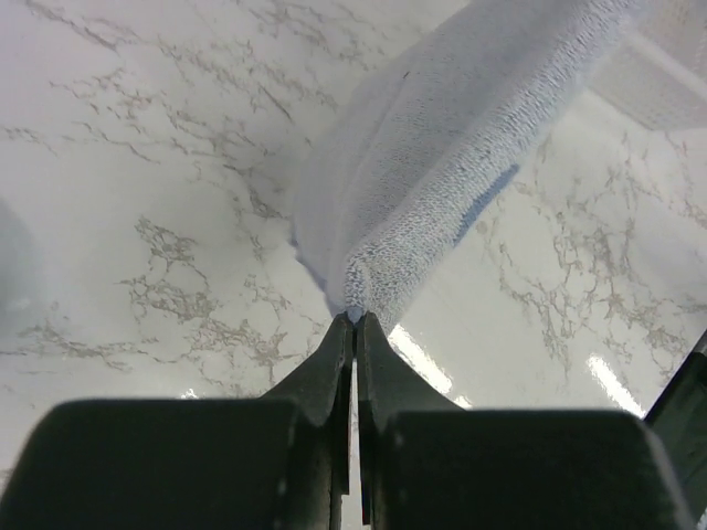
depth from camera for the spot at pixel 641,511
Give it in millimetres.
It's 29 millimetres away.

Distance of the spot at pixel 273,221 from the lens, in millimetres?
It's 370 millimetres away.

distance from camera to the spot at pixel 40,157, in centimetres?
The camera is 32.4 centimetres from the spot at pixel 40,157.

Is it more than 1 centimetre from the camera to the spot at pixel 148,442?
yes

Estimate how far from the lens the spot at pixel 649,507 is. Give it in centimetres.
Roughly 2.9 centimetres from the viewpoint.

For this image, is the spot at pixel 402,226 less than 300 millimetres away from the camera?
yes

